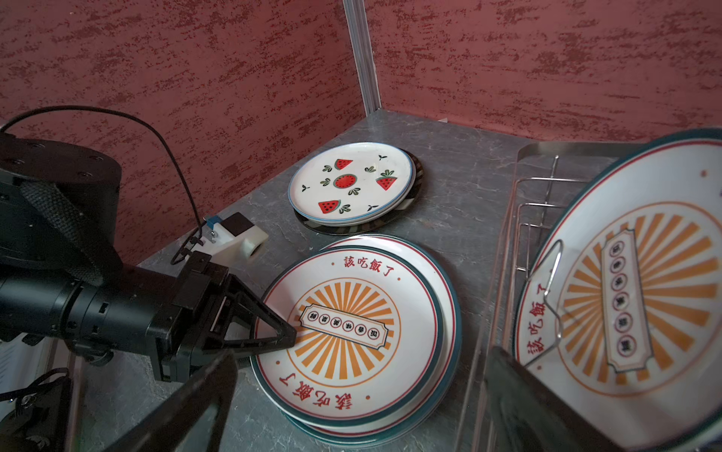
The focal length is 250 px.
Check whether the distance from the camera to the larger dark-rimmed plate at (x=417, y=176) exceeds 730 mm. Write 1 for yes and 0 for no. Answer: 0
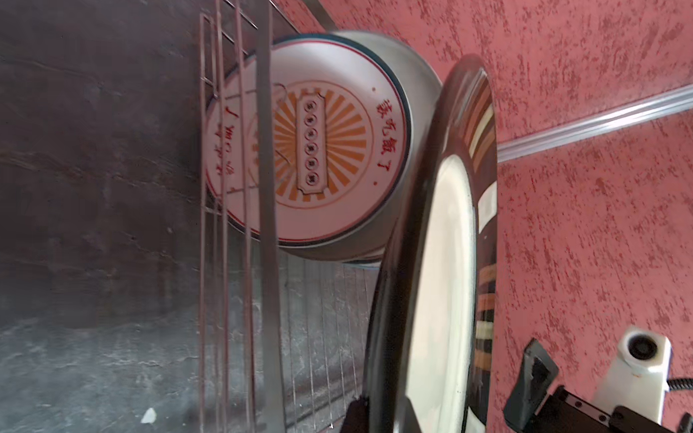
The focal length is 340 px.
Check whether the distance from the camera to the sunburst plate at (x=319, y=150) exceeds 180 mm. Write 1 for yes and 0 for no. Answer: 1
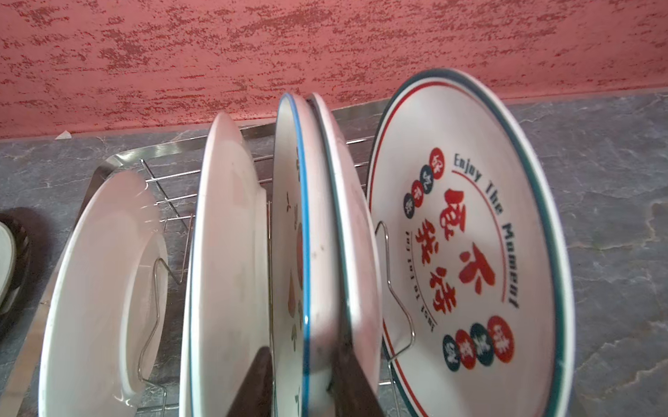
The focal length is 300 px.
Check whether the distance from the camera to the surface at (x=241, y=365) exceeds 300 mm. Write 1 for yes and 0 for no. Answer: 0
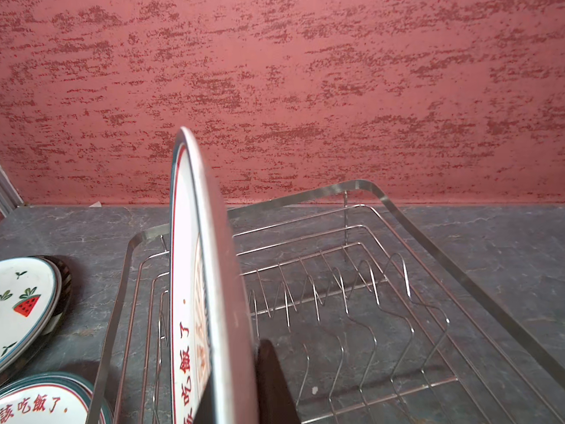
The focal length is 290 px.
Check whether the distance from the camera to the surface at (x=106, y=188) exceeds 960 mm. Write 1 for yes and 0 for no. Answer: 0
